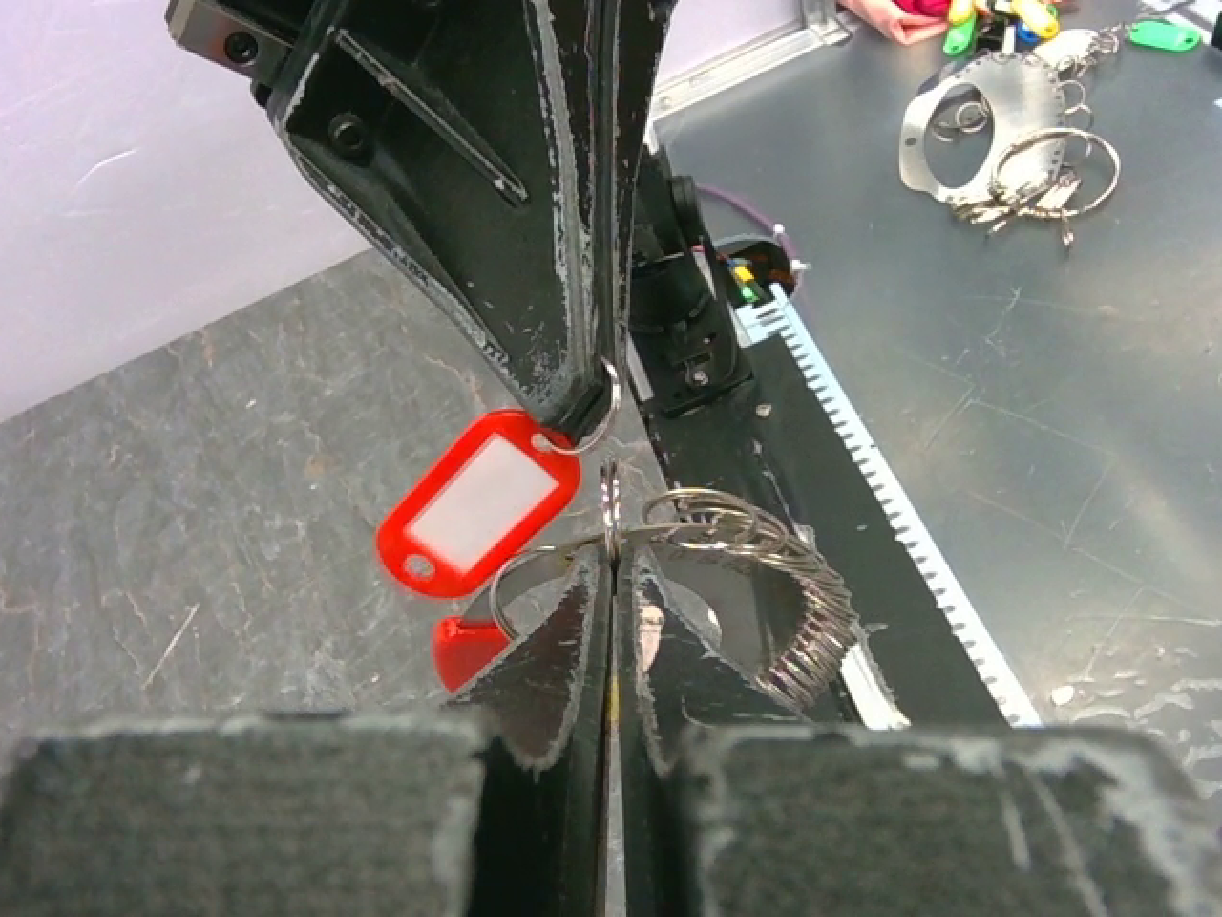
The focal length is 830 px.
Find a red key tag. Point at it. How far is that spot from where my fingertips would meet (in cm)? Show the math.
Where the fingertips would meet: at (614, 564), depth ≈ 14.9 cm
Red key tag: at (497, 488), depth ≈ 13.3 cm
Forward = object depth - fingertip depth = 13.3 - 14.9 = -1.6 cm
Right of the fingertips ≈ -1.9 cm
Down from the fingertips ≈ -1.4 cm
Total distance = √(forward² + right² + down²) = √((-1.6)² + (-1.9)² + (-1.4)²) = 2.9 cm
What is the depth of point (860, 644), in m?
0.451
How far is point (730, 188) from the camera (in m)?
0.705
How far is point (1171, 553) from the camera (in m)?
0.428
